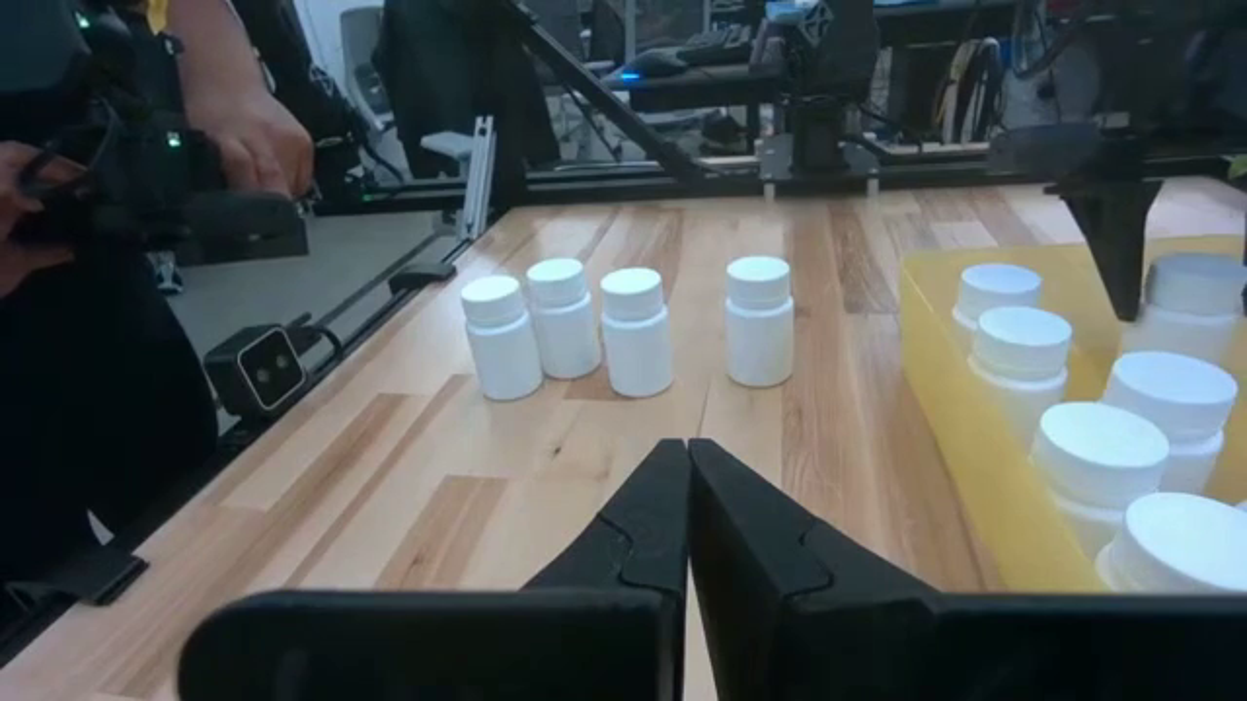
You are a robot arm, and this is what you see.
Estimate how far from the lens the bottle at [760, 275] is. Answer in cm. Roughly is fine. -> 35 cm.
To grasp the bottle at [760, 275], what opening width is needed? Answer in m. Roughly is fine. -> 0.04 m.
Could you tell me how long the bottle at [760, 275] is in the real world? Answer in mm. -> 77 mm.
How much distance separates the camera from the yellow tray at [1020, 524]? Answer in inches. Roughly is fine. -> 9 in.
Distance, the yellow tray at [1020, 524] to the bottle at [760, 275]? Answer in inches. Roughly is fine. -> 7 in.
